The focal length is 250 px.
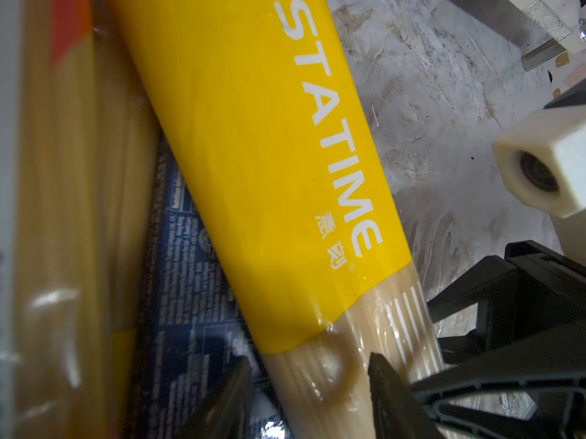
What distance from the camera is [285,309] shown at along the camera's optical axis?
89 mm

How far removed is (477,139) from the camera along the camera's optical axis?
273mm

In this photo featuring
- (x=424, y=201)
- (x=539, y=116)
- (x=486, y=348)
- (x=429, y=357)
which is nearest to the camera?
(x=539, y=116)

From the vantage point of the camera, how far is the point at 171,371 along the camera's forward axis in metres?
0.092

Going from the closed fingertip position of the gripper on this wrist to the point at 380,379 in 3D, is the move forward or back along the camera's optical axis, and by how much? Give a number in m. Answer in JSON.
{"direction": "back", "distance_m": 0.017}

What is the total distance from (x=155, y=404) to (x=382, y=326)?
8.8 cm

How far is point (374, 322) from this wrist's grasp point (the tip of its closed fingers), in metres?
0.031

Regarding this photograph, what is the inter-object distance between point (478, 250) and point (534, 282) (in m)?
0.153

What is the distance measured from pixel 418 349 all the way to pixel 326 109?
0.106 meters

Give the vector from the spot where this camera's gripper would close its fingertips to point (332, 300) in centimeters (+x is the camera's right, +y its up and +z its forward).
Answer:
(0.8, 2.6, 0.1)

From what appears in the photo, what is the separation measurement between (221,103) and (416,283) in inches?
4.31

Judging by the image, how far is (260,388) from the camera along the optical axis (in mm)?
104

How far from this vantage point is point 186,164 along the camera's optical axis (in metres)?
0.095

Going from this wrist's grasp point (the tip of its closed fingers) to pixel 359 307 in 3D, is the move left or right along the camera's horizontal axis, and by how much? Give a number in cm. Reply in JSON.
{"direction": "right", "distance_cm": 2.0}

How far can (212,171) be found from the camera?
3.60 inches

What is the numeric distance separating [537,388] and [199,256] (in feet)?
0.449

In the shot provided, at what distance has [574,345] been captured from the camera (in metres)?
0.081

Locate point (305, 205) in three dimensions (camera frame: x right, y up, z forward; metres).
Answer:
(0.005, 0.005, 0.092)

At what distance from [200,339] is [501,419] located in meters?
0.138

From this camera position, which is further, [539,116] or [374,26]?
[374,26]

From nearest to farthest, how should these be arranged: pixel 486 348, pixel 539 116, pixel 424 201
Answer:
pixel 539 116 → pixel 486 348 → pixel 424 201

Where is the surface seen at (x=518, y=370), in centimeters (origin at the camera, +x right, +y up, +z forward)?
(8.5, -5.3, 8.4)

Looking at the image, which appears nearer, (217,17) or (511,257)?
(217,17)

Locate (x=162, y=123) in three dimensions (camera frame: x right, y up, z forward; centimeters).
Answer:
(-4.8, 3.3, 9.7)

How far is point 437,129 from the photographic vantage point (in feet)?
0.786

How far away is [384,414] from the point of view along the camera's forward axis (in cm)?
7.0
